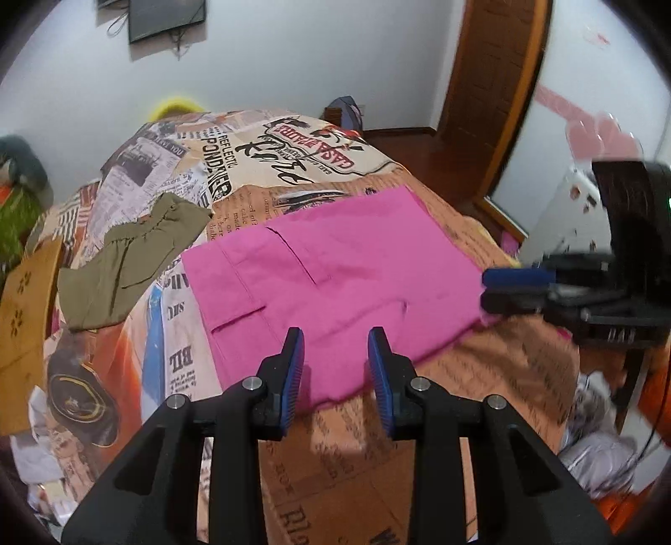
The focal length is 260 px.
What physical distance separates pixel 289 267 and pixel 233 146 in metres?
0.48

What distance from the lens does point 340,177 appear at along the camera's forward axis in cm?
46.0

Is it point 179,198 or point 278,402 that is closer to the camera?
point 278,402

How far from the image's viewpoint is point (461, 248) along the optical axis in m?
0.35

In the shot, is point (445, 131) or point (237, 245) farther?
point (445, 131)

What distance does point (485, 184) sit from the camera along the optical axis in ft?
4.08

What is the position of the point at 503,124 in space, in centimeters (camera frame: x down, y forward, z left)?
(-110.8, 141.8, -126.9)

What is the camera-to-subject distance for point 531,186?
3.303 ft

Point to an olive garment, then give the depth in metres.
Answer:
(125, 263), 0.325 metres

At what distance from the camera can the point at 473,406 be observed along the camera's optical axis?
6.7 centimetres

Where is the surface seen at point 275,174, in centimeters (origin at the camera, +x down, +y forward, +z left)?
(-16.8, 42.1, 10.6)

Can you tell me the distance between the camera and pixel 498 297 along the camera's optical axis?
137 mm

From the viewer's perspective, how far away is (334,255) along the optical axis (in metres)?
0.25

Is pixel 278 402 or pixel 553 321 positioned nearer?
pixel 278 402

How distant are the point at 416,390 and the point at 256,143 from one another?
627 millimetres

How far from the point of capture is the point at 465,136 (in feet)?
5.87

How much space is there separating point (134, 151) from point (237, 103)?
0.97m

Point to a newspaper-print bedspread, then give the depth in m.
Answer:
[201,154], 0.499 m

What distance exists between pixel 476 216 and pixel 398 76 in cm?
124.3
